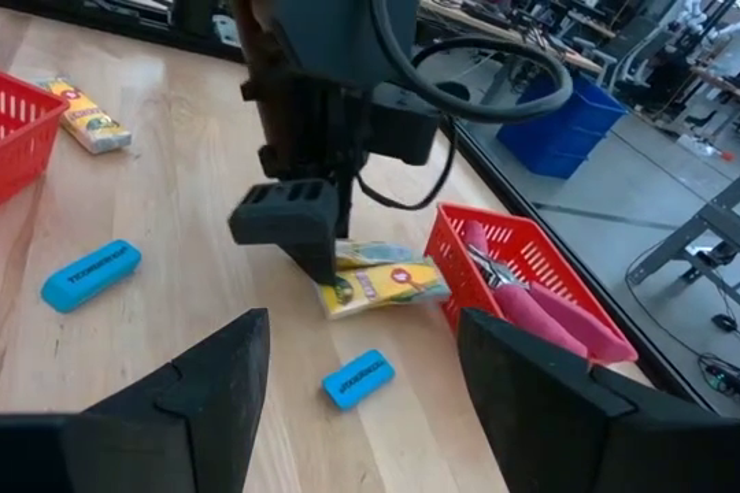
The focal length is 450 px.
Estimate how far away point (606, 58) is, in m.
3.79
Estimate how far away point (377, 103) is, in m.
0.27
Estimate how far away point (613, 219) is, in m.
3.05
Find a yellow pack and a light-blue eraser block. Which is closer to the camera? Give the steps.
Yellow pack: pixel (100, 134), depth ≈ 35.4 cm
Light-blue eraser block: pixel (108, 264), depth ≈ 27.1 cm
Comparison: 27.1 < 35.4
Closer to the camera: light-blue eraser block
